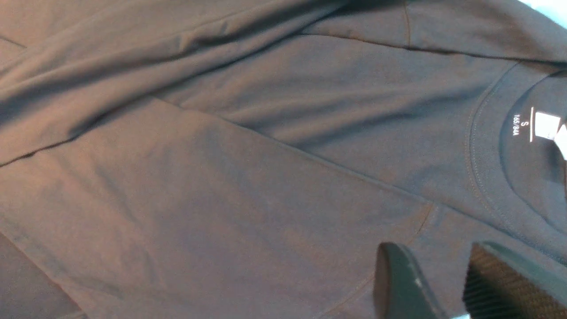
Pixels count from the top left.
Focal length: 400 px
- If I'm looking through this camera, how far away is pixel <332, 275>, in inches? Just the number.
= 12.1
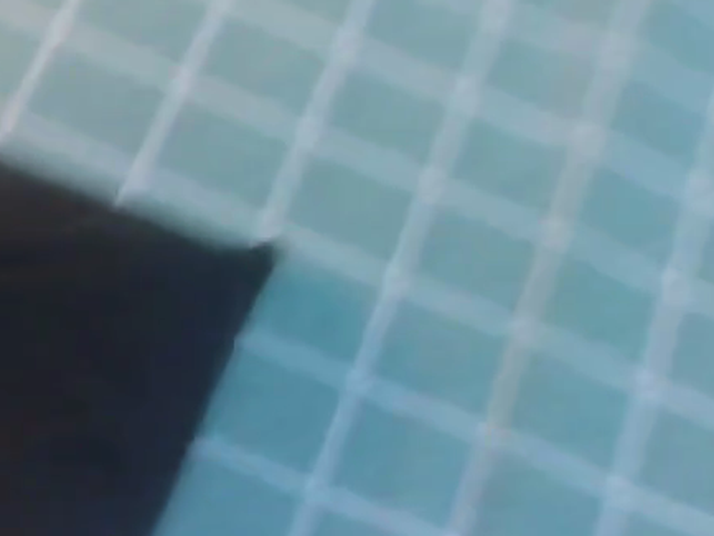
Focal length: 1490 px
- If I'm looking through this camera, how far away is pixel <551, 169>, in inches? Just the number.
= 21.7
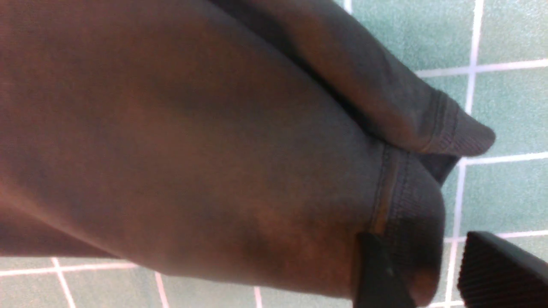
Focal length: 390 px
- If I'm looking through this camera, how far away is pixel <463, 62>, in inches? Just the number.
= 5.6
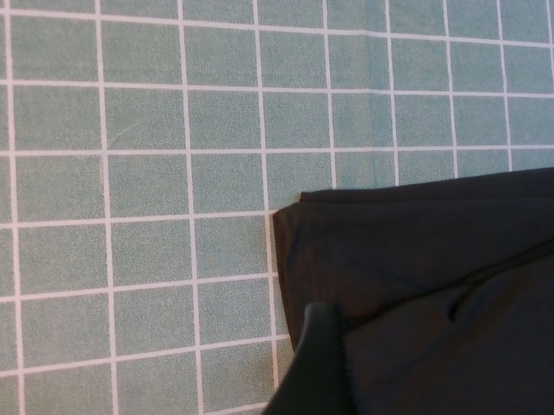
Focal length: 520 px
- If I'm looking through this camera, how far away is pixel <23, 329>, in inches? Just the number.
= 11.1
